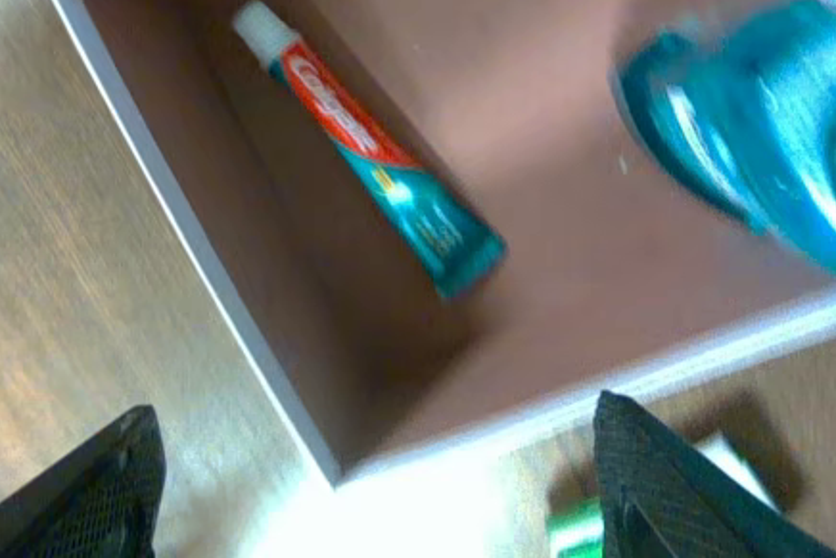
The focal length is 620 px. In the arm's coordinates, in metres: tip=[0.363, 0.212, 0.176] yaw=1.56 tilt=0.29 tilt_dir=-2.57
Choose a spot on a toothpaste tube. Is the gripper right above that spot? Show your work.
Toothpaste tube: at (457, 244)
Going straight down, the gripper lands at: (423, 219)
Offset right in the image ≈ 0.014 m
Offset up in the image ≈ -0.012 m
Image right, in the arm's axes = (cos(yaw), sin(yaw)) = (cos(1.56), sin(1.56)) = (0.011, 1.000)
Image up, in the arm's axes = (-sin(yaw), cos(yaw)) = (-1.000, 0.011)
Move = offset right * image right + offset up * image up = 0.014 * (0.011, 1.000) + (-0.012) * (-1.000, 0.011) = (0.012, 0.014) m
Target = tip + move = (0.363, 0.212) + (0.012, 0.014) = (0.375, 0.226) m
Length of the move = sqrt(0.012^2 + 0.014^2) = 0.018 m
Lined up (within 0.02 m)? 0.018 < 0.02, so yes
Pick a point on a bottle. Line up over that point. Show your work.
Bottle: at (792, 114)
Going straight down, the gripper lands at: (423, 219)
Offset right in the image ≈ 0.079 m
Offset up in the image ≈ 0.048 m
Image right, in the arm's axes = (cos(yaw), sin(yaw)) = (cos(1.56), sin(1.56)) = (0.011, 1.000)
Image up, in the arm's axes = (-sin(yaw), cos(yaw)) = (-1.000, 0.011)
Move = offset right * image right + offset up * image up = 0.079 * (0.011, 1.000) + 0.048 * (-1.000, 0.011) = (-0.047, 0.080) m
Target = tip + move = (0.363, 0.212) + (-0.047, 0.080) = (0.316, 0.292) m
Length of the move = sqrt((-0.047)^2 + 0.080^2) = 0.093 m
Lined up to begin with (within 0.02 m)? 0.093 >= 0.02, so no
